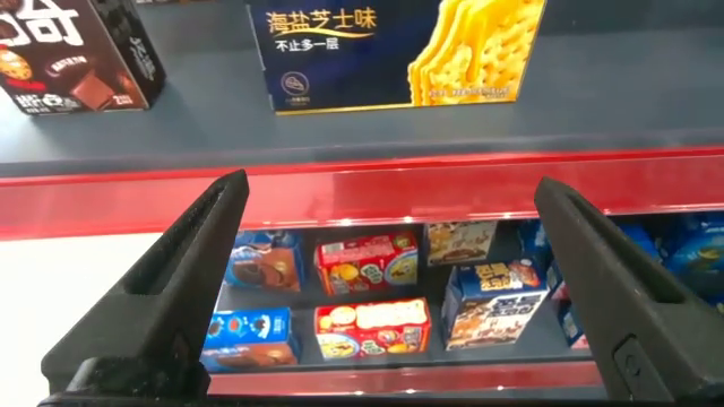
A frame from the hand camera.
Input: Where in the image can you see a brown box? Write 'null' for anything that's not in the picture.
Output: (68, 57)
Input: Is the camera more than 20 inches away from the spot at (128, 48)?
Output: no
Input: Report the depth value at the dark blue cracker box at (395, 51). In inches, please. Write 'null' for anything that's not in the picture.
Output: approx. 8.8 inches
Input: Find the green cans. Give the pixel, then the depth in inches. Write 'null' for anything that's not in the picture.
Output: null
